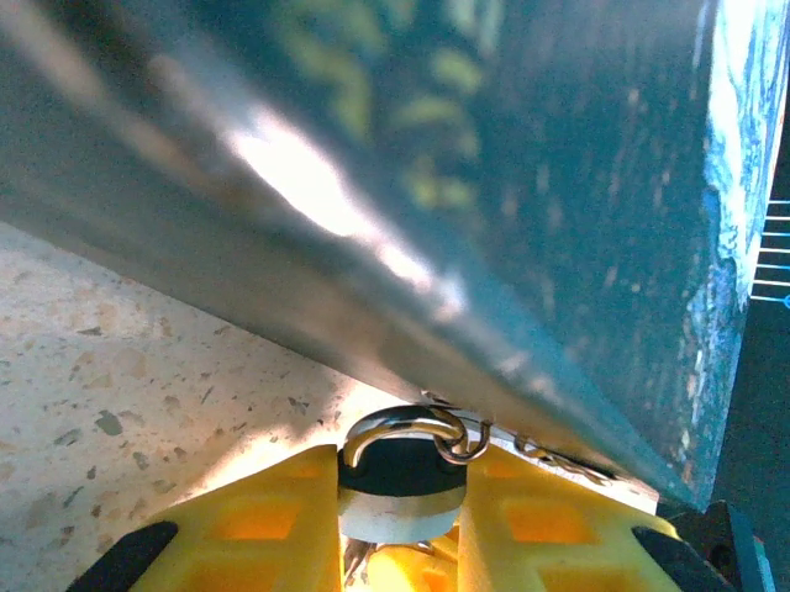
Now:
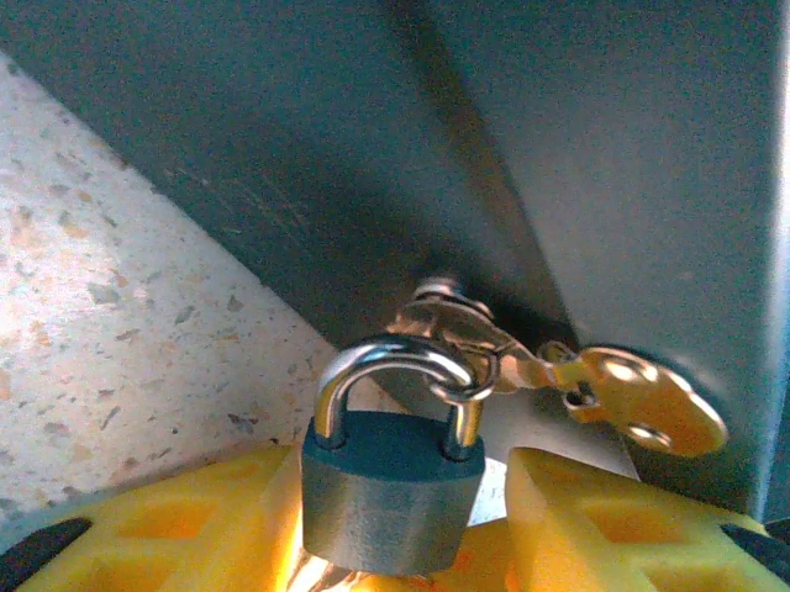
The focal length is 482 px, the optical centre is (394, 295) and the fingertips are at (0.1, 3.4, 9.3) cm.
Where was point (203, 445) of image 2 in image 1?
[269, 422]
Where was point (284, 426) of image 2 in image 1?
[328, 409]
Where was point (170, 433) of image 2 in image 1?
[246, 410]
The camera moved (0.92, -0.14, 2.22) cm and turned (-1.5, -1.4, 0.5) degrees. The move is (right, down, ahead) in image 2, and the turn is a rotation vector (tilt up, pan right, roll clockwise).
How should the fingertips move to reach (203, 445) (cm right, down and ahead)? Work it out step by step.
Match in image 1: (269, 422)
Lens distortion: small
With the camera's turn undone = (269, 422) rotated by (1.5, 1.4, -0.5) degrees = (283, 409)
Shift in x = 283 - 203 = 80 px
Pixels from centre = 283 - 394 = -111 px
Depth = (focal length * move right - pixels from centre * move ahead) / shift = (482 * 0.92 - (-111) * 2.22) / 80 = (443.44 - (-246.42)) / 80 = 689.86 / 80 = 8.6 cm
Right of the camera = (x - centre x) * depth / focal length = (203 - 394) * 8.6 / 482 = -3.4 cm
Down from the camera = (y - centre y) * depth / focal length = (445 - 295) * 8.6 / 482 = 2.7 cm
Offset = (right, down, depth) - fingertips = (-3.4, 2.7, 8.6) - (0.1, 3.4, 9.3) = (-3.5, -0.7, -0.7) cm
Would the fingertips close on that exact spot? maybe
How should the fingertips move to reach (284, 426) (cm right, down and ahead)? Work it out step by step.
Match in image 1: (328, 409)
Lens distortion: small
With the camera's turn undone = (328, 409) rotated by (1.5, 1.4, -0.5) degrees = (341, 396)
Shift in x = 341 - 284 = 57 px
Pixels from centre = 341 - 394 = -53 px
Depth = (focal length * move right - pixels from centre * move ahead) / shift = (482 * 0.92 - (-53) * 2.22) / 57 = (443.44 - (-117.66)) / 57 = 561.1 / 57 = 9.8 cm
Right of the camera = (x - centre x) * depth / focal length = (284 - 394) * 9.8 / 482 = -2.2 cm
Down from the camera = (y - centre y) * depth / focal length = (426 - 295) * 9.8 / 482 = 2.7 cm
Offset = (right, down, depth) - fingertips = (-2.2, 2.7, 9.8) - (0.1, 3.4, 9.3) = (-2.3, -0.7, 0.5) cm
Would the fingertips close on that exact spot? maybe
